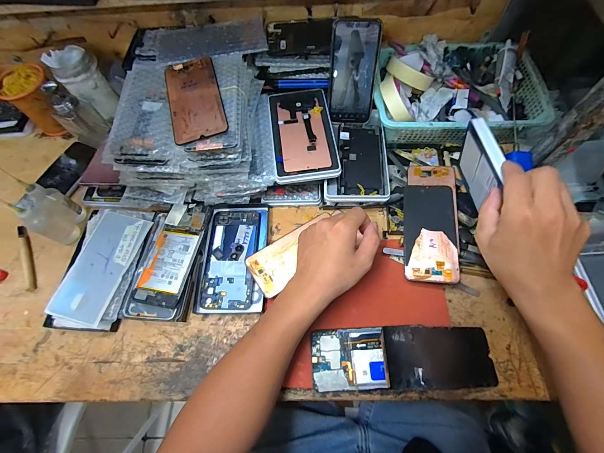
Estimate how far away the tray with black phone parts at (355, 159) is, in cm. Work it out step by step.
Edges: (357, 124), (357, 205)
True size across the view ≈ 13.5 cm
Size in the image = 205 - 124 = 81 px
Focal length ≈ 290 px
Depth = focal length * true size / size in the image = 290 * 13.5 / 81 = 48.3 cm
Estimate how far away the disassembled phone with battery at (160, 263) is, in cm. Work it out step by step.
Edges: (189, 205), (163, 321)
True size across the view ≈ 17.8 cm
Size in the image = sqrt((189 - 163)^2 + (321 - 205)^2) = 119 px
Depth = focal length * true size / size in the image = 290 * 17.8 / 119 = 43.4 cm
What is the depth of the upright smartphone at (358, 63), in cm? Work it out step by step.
Edges: (357, 18), (350, 122)
True size across the view ≈ 17.0 cm
Size in the image = sqrt((357 - 350)^2 + (122 - 18)^2) = 104 px
Depth = focal length * true size / size in the image = 290 * 17.0 / 104 = 47.4 cm
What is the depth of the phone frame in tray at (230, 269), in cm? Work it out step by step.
Edges: (235, 207), (228, 313)
True size across the view ≈ 16.4 cm
Size in the image = sqrt((235 - 228)^2 + (313 - 207)^2) = 106 px
Depth = focal length * true size / size in the image = 290 * 16.4 / 106 = 44.9 cm
